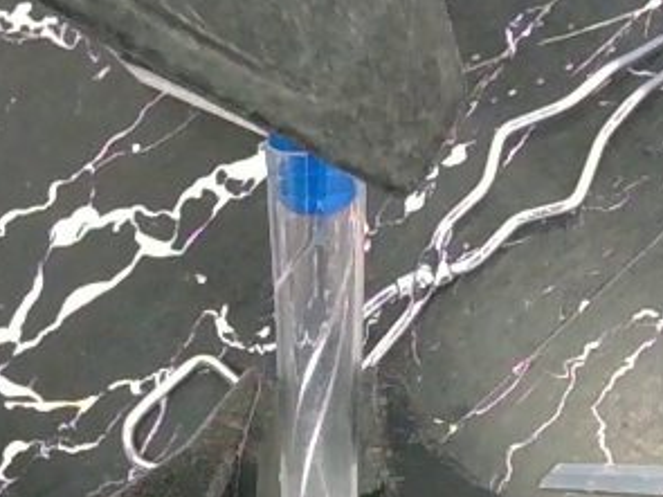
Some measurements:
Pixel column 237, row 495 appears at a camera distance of 94 millimetres.
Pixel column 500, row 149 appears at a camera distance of 330 millimetres.
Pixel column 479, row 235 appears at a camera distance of 337 millimetres.
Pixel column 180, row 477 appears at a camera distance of 99 millimetres.
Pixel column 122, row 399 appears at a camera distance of 352 millimetres.
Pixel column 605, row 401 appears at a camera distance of 310 millimetres.
